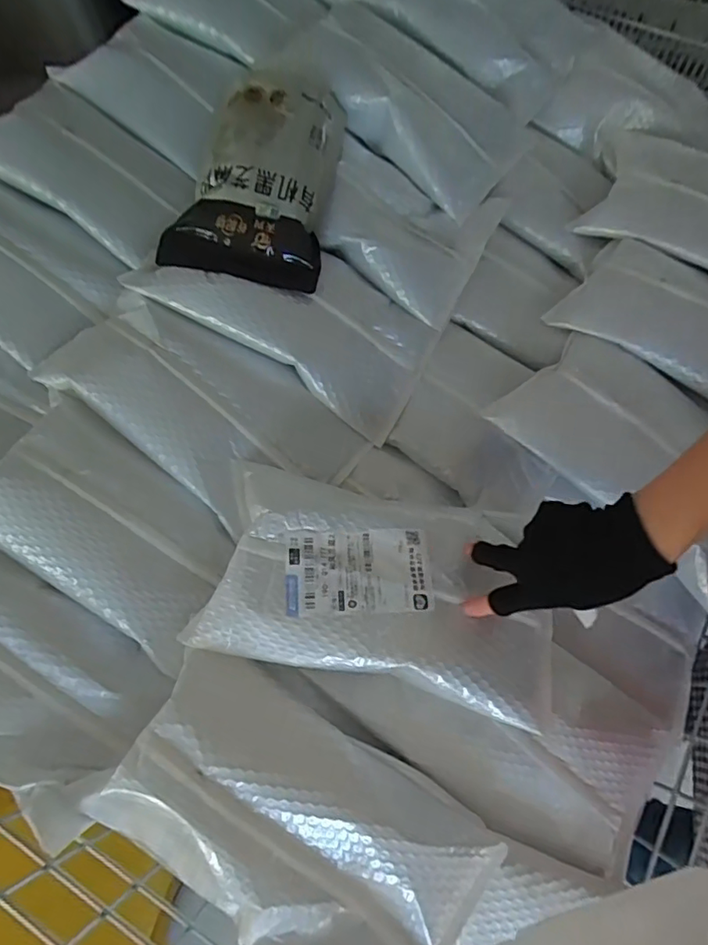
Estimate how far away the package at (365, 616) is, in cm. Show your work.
Endpoints: (188, 622), (547, 715)
True size ≈ 34.0 cm
Apparent size = √((547 − 188)² + (715 − 622)²) = 371 px
Focal length ≈ 540 px
Distance = focal length × true size ÷ apparent size = 540 × 34.0 ÷ 371 = 49.5 cm
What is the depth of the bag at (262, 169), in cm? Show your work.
Endpoints: (276, 70), (235, 277)
True size ≈ 23.2 cm
Apparent size = √((276 − 235)² + (277 − 70)²) = 211 px
Distance = focal length × true size ÷ apparent size = 540 × 23.2 ÷ 211 = 59.4 cm
